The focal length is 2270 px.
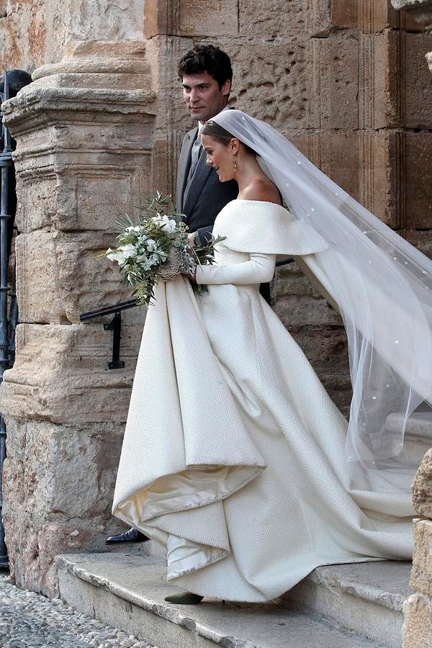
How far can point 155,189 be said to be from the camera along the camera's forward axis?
11.0 m

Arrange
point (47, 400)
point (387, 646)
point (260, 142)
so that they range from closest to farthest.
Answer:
point (387, 646)
point (260, 142)
point (47, 400)

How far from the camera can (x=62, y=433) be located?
35.4ft

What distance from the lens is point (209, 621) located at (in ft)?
26.8

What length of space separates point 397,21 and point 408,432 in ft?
10.6

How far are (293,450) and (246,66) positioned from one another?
303cm

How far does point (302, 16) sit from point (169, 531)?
3.76m

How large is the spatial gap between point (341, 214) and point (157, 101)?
2.20 metres

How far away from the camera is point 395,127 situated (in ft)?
37.8

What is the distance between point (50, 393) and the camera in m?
10.8

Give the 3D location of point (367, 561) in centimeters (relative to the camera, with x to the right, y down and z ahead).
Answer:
(57, 90, 855)

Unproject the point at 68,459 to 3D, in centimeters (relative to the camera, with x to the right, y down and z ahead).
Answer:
(-70, 65, 1079)

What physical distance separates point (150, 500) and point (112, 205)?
105 inches

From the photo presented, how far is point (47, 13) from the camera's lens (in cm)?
1167

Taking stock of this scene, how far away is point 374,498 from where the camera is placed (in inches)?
336

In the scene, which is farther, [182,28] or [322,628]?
[182,28]

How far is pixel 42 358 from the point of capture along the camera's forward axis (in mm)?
11203

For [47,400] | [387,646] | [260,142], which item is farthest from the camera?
[47,400]

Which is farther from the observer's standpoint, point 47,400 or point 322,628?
point 47,400

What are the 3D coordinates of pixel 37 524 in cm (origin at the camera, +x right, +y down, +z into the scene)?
(-87, 98, 1111)

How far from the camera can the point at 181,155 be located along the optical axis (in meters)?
10.3

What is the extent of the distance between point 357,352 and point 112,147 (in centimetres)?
268

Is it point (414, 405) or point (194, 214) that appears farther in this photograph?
point (194, 214)
